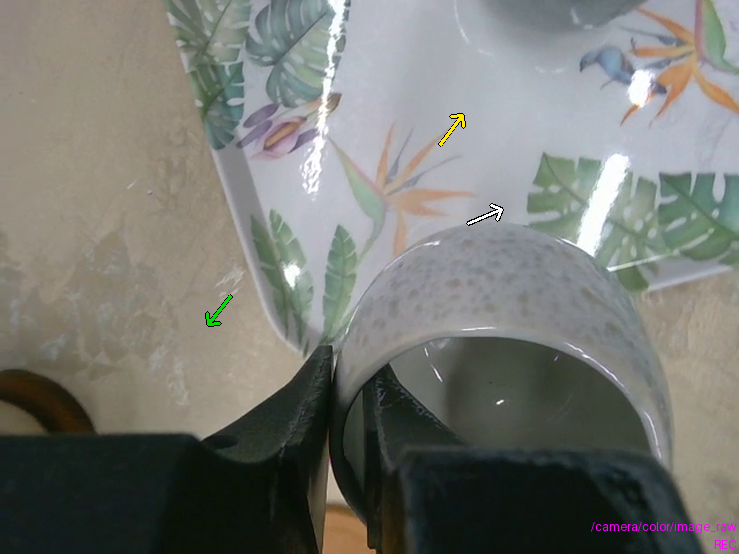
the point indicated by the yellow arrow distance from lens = 0.23m
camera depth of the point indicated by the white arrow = 0.24m
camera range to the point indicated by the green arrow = 0.27m
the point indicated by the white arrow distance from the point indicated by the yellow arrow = 0.05m
